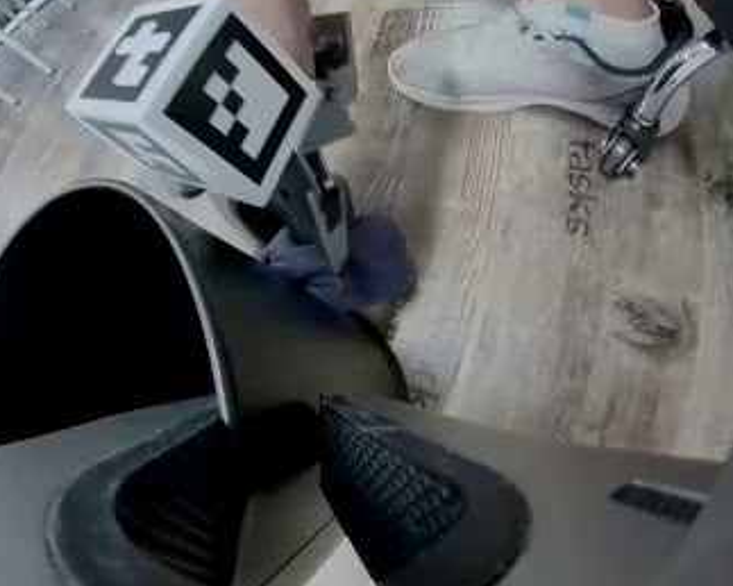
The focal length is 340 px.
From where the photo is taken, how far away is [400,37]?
39.2 cm

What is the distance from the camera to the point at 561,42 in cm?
23.6

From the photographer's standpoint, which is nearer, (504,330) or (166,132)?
(166,132)

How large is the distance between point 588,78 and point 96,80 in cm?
36.6

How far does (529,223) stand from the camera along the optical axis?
0.315 meters

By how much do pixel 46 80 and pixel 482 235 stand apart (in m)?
1.556

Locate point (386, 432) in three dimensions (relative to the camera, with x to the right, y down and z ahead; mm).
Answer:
(6, 37, 91)

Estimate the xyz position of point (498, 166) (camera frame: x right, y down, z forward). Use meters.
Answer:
(0.137, -0.121, 0.332)

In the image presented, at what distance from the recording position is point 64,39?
0.842m

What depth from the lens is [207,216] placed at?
16.08 inches

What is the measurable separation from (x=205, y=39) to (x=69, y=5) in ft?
7.680

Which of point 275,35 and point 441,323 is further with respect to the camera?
point 441,323

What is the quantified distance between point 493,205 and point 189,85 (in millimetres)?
296

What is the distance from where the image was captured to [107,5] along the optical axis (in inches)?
30.57

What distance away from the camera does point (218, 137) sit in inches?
4.36

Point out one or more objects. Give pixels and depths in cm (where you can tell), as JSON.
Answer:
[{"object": "cloth", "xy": [357, 262], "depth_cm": 25.8}, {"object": "bin wall", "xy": [273, 380]}]

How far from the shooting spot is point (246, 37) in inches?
4.08

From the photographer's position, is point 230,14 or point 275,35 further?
point 275,35
